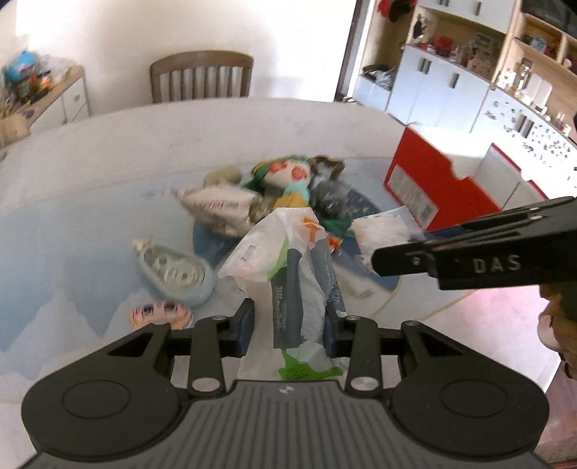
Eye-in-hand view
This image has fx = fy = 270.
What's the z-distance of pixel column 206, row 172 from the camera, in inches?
Approximately 14.0 inches
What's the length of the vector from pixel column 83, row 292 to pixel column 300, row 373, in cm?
Approximately 22.8 centimetres
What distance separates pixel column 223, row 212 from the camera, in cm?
Approximately 24.8 centimetres
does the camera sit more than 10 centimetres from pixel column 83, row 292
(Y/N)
Y
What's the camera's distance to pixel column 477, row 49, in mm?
Approximately 1430 millimetres
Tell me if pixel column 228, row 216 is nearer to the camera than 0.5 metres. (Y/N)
Y
